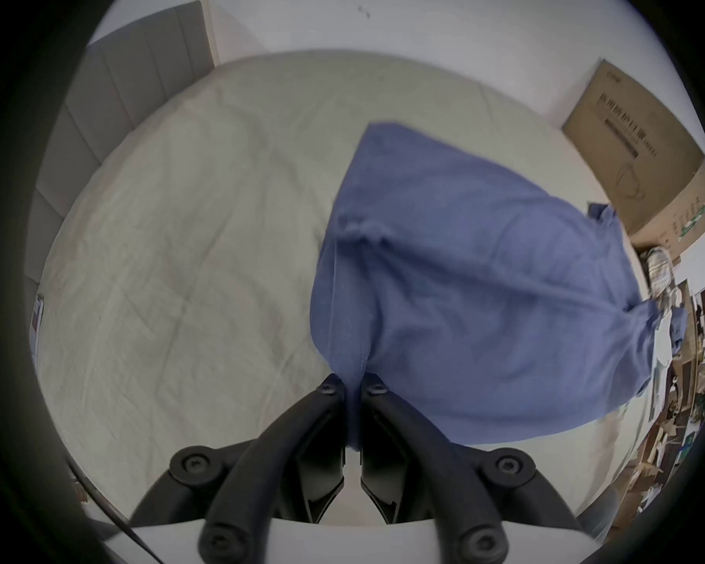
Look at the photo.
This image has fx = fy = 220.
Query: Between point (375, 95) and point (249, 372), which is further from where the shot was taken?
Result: point (375, 95)
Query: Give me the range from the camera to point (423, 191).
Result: 193 millimetres
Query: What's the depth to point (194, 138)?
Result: 218 millimetres
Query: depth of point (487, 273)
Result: 164 millimetres
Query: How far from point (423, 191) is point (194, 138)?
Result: 324 millimetres
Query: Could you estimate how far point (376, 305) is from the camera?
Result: 150 millimetres
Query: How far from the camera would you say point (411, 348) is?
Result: 144 millimetres
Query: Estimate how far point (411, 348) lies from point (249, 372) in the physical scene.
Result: 112 millimetres
